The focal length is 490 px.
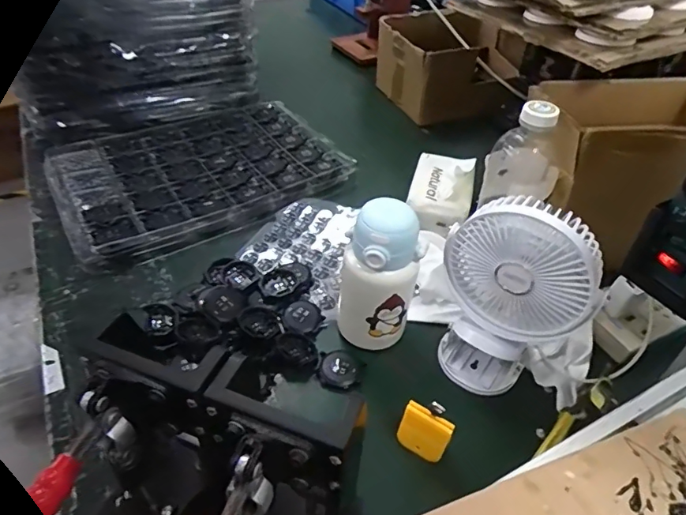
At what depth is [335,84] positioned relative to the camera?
4.478ft

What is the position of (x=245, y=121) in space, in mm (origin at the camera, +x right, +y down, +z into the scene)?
(-192, -269, 969)

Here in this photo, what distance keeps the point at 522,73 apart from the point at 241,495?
96.1cm

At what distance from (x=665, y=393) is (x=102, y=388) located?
41.1 centimetres

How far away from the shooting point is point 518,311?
1.776ft

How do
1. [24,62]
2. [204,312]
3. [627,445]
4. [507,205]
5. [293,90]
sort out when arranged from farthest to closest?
1. [293,90]
2. [24,62]
3. [204,312]
4. [507,205]
5. [627,445]

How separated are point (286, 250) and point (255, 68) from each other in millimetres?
563

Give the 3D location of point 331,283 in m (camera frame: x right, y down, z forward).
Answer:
(-0.016, 0.036, 0.660)

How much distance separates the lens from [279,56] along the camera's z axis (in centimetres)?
113.5

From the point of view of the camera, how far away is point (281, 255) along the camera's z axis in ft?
2.282

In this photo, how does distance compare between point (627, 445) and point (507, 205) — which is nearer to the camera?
point (627, 445)

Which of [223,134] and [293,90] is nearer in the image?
[223,134]

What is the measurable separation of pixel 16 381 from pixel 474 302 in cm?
124.2

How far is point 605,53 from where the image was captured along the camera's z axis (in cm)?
61.9

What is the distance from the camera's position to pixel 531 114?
56.0 centimetres

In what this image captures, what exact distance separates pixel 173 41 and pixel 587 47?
2.401 ft

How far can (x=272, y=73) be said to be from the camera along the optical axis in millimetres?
1129

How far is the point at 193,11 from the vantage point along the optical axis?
0.937 metres

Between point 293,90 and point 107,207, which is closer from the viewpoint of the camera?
point 107,207

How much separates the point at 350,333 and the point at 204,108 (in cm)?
68.0

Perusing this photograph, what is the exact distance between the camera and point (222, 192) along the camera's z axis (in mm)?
799

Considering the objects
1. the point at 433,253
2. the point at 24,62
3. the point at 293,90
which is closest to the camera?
the point at 433,253

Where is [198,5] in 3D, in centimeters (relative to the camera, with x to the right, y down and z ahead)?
(-28.0, -48.9, 95.0)
